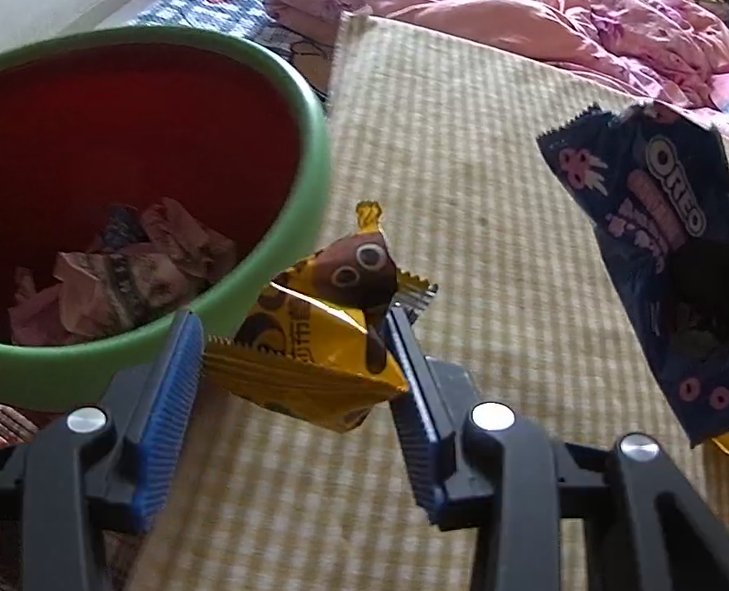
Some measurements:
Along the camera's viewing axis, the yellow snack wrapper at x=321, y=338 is 10.4cm out.
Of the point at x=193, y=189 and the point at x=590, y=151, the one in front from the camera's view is the point at x=590, y=151.
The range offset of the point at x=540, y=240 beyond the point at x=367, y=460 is 8.7cm.
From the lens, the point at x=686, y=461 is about 21.8cm away.
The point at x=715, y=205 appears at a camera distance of 13.5cm.
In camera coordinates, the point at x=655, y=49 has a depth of 105.6cm.
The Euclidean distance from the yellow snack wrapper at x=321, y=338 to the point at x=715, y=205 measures 13.1cm.
